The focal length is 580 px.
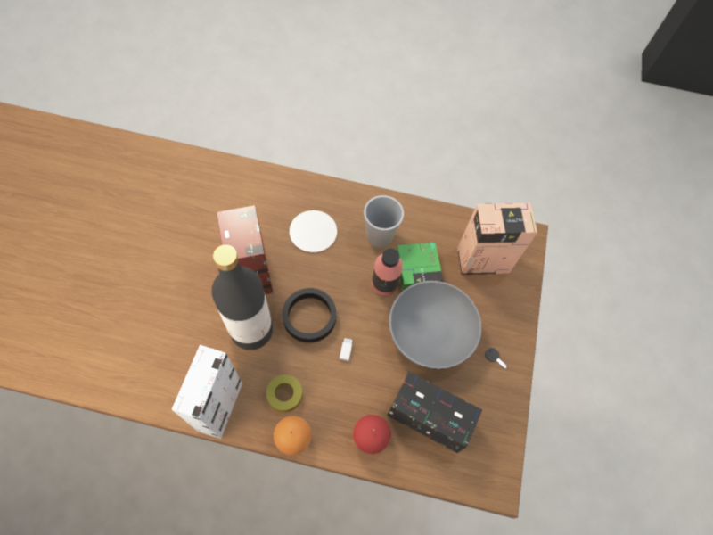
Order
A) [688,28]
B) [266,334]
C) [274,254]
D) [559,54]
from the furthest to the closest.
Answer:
[559,54] > [688,28] > [274,254] > [266,334]

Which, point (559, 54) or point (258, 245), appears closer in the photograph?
point (258, 245)

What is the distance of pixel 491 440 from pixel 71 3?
2.305 metres

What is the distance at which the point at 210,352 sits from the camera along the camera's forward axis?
0.827m

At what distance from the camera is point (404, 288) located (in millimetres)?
1070

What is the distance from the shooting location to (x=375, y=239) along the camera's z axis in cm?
108.0

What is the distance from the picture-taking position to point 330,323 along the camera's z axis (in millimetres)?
1020

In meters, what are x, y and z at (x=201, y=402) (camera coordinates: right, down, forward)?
(-0.214, 0.187, 0.796)

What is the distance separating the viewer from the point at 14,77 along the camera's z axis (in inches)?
82.87

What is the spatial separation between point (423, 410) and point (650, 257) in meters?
1.347

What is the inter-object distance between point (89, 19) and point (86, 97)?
395mm

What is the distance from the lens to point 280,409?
95.7cm

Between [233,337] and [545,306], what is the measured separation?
1.163 metres

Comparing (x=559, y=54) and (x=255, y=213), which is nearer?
(x=255, y=213)

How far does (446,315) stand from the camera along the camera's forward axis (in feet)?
3.470

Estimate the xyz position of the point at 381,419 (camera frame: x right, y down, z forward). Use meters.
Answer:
(0.041, 0.246, 0.931)

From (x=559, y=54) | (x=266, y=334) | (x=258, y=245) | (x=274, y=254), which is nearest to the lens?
(x=258, y=245)

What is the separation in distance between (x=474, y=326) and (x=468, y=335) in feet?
0.065

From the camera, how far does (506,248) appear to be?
1.005 meters

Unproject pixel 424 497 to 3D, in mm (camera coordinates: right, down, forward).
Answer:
(185, 624, 1560)

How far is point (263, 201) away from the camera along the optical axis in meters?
1.148

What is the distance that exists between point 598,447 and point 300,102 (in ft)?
4.944
